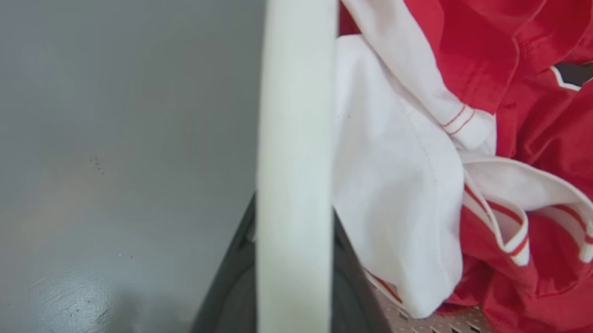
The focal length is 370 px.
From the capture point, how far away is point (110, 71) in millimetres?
244

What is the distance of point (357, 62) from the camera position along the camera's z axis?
0.463 ft

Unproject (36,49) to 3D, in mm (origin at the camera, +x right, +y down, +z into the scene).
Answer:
(-176, -79, 236)

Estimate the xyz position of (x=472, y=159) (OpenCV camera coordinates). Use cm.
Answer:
(7.5, -0.3, 15.9)

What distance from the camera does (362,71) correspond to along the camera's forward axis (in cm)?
14.1

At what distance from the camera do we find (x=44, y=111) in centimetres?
23.9

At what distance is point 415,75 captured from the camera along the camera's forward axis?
0.14 meters

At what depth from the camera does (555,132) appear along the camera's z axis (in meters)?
0.20

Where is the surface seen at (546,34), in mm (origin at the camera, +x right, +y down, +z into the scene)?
(123, -65, 184)

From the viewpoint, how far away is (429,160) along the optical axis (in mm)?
142

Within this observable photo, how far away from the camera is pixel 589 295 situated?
0.18 metres

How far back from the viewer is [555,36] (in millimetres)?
185
